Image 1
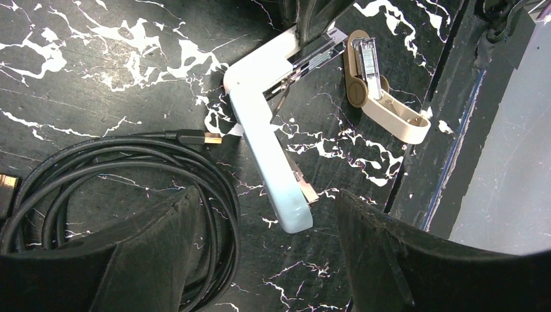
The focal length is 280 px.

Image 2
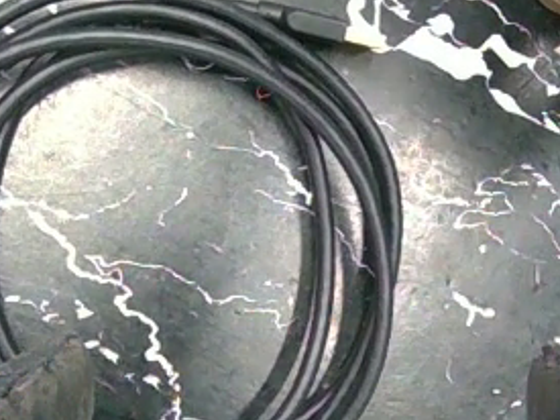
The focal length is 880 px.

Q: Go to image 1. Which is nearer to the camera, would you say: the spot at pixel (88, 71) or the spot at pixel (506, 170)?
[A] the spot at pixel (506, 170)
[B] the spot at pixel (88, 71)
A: [B]
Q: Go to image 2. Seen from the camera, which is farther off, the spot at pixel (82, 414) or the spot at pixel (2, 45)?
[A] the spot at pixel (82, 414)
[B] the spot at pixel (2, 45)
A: [B]
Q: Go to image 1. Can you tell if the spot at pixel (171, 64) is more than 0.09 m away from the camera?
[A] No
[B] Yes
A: [B]
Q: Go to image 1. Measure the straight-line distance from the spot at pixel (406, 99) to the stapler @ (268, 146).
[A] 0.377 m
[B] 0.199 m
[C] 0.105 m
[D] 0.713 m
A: [B]
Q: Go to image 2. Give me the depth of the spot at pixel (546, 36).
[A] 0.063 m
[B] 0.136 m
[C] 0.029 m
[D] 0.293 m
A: [D]
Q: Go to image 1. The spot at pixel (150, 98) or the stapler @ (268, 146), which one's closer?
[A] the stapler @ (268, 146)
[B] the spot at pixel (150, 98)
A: [A]
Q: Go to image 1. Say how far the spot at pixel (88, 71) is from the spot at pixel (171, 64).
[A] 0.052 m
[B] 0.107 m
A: [A]
